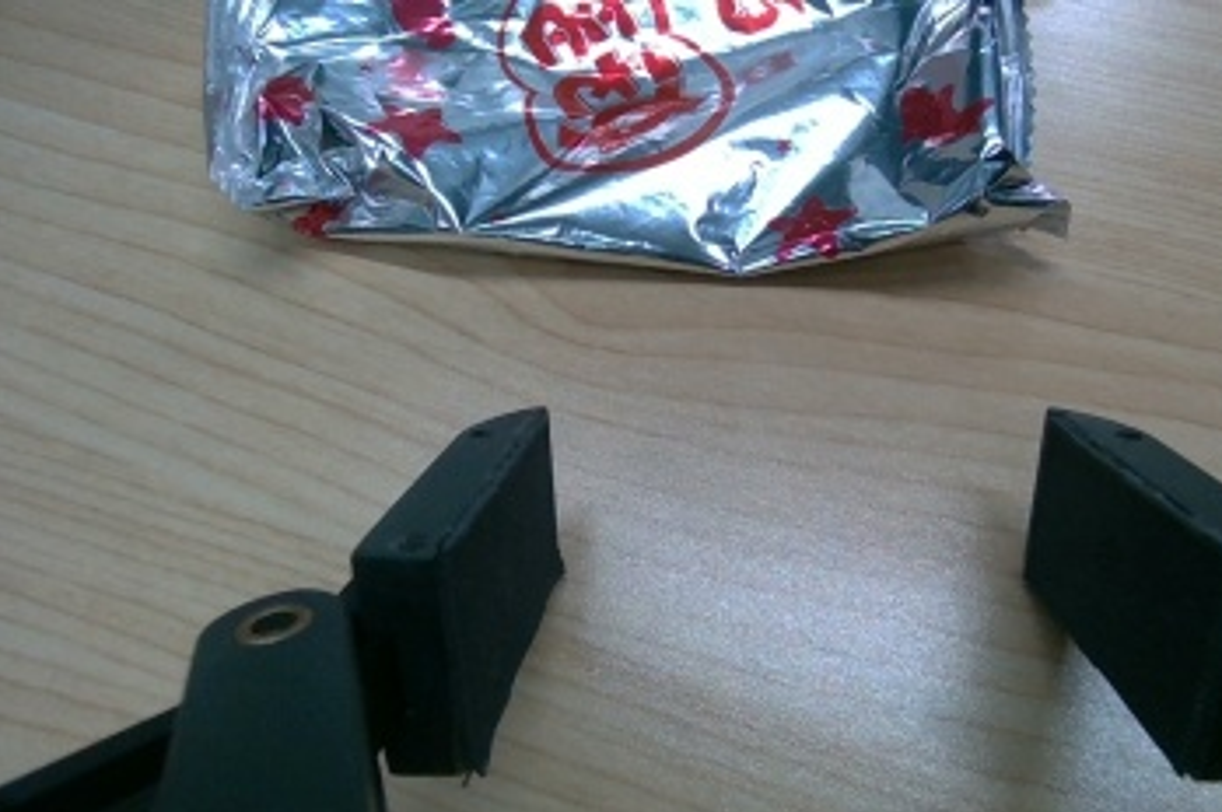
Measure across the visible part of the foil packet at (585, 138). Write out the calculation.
True size ~ 14.3 cm
Edges: (208, 138), (1031, 138)
Apparent size = 1031 - 208 = 823 px
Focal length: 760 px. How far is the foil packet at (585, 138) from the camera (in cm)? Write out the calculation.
Depth = focal length * true size / apparent size = 760 * 14.3 / 823 = 13.2 cm
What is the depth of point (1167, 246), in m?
0.134
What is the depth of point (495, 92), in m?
0.143
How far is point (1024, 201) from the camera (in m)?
0.122
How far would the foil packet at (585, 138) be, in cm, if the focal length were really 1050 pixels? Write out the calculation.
Depth = focal length * true size / apparent size = 1050 * 14.3 / 823 = 18.2 cm
